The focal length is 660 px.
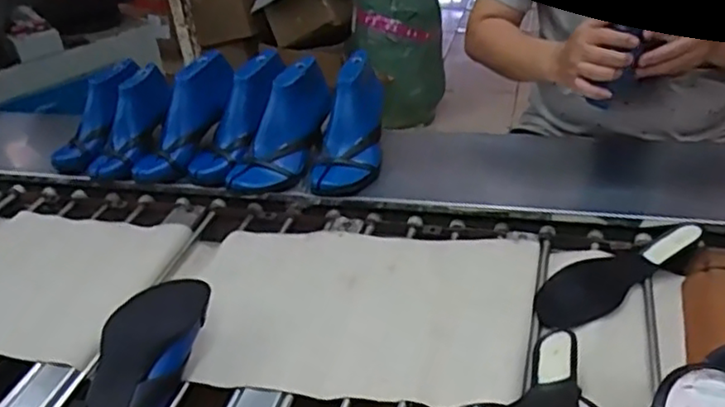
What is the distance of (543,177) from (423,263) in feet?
1.31

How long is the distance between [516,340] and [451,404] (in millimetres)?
119

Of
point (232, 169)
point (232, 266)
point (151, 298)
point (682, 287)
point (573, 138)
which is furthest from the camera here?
point (573, 138)

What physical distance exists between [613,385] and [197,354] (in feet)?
1.58

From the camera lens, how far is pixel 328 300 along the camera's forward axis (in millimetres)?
868

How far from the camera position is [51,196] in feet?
3.85

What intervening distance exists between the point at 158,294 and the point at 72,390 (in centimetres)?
15.1

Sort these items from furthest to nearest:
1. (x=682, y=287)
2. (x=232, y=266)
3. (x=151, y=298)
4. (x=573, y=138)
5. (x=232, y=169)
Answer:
(x=573, y=138) > (x=232, y=169) > (x=232, y=266) > (x=682, y=287) > (x=151, y=298)

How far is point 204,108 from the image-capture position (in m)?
1.14

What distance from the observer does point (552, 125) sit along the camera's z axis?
1.21 meters

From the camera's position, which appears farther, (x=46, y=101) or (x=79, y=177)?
(x=46, y=101)

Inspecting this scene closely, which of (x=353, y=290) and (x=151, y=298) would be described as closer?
(x=151, y=298)

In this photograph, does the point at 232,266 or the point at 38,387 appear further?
the point at 232,266

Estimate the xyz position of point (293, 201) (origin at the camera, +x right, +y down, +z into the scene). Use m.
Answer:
(-0.110, -0.003, 1.046)

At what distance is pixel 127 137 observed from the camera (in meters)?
1.15

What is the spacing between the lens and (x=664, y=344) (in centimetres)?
76.6

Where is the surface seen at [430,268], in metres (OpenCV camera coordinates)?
(0.095, 0.090, 0.910)

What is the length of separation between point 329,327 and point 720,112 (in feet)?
2.66

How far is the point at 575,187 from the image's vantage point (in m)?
1.19

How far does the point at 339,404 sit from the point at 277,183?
44.2 cm

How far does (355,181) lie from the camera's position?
103.8cm

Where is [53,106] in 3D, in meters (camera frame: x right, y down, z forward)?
(-1.003, -0.316, 2.131)

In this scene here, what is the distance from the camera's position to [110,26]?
230.5 cm
